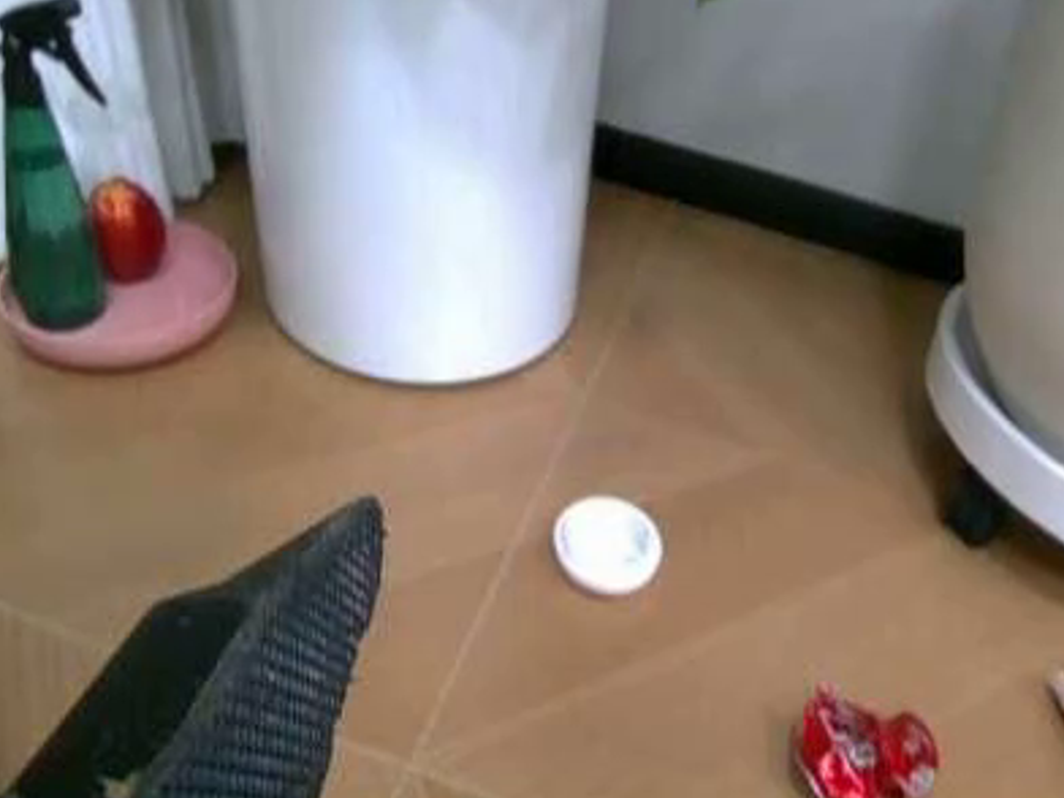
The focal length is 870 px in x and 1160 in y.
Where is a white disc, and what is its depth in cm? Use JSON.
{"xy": [603, 536], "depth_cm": 76.0}
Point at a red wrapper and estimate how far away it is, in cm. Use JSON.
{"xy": [864, 764], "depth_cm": 60.9}
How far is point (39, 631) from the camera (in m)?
0.627
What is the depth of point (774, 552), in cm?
80.2
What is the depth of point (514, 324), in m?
0.892
